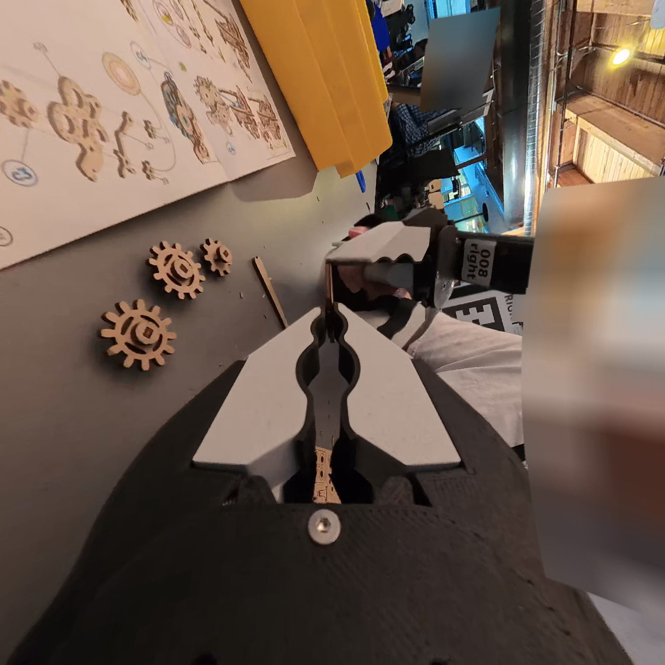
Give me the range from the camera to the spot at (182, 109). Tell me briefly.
The spot at (182, 109) lies at roughly 0.5ft from the camera.
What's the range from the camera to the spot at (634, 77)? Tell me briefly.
In camera coordinates, the spot at (634, 77) has a depth of 11.4ft.
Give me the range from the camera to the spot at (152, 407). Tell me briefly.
Along the camera's viewing axis, the spot at (152, 407) is 0.4ft out.
